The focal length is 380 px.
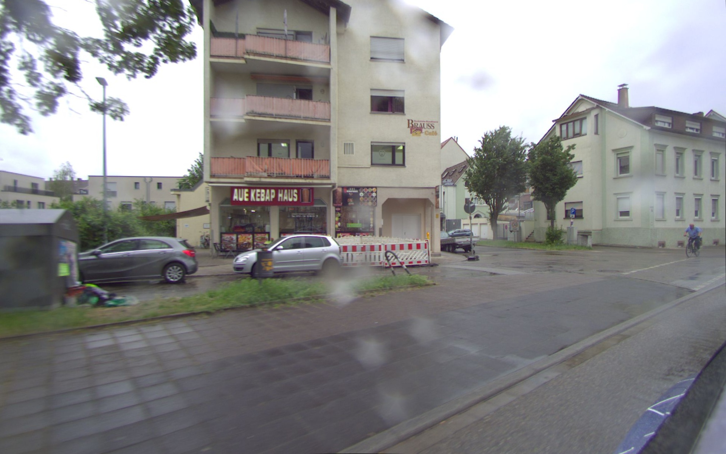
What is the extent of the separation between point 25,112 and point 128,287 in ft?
18.3

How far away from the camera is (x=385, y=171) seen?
20.3 m

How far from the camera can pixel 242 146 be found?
1927cm

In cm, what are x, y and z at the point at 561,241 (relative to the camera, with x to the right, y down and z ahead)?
(1552, 136, 2864)

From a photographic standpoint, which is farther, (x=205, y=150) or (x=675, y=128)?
(x=675, y=128)

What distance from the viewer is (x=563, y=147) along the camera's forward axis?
33.9 metres

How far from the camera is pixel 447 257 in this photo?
1982 centimetres

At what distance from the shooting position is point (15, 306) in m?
5.88

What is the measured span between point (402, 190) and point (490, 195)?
70.6ft

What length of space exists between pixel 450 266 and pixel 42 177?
7363cm

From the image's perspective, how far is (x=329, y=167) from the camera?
19611mm

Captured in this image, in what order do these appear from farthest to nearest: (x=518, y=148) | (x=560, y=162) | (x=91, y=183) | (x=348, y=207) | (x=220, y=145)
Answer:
(x=91, y=183)
(x=518, y=148)
(x=560, y=162)
(x=348, y=207)
(x=220, y=145)

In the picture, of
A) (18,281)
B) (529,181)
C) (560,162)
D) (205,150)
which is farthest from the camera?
(529,181)

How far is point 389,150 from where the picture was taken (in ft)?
79.5

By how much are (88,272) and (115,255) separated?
2.64 ft

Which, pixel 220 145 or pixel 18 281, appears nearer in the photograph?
pixel 18 281

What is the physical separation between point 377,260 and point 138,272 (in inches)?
345

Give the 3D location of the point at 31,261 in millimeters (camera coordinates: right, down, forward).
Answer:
(-5308, 600, 6102)

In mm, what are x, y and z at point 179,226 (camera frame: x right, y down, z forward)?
(-12947, 284, 27171)

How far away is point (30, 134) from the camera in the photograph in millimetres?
6521

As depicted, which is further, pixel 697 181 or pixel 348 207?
pixel 697 181

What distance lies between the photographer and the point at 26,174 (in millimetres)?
58487

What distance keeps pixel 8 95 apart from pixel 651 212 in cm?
3587
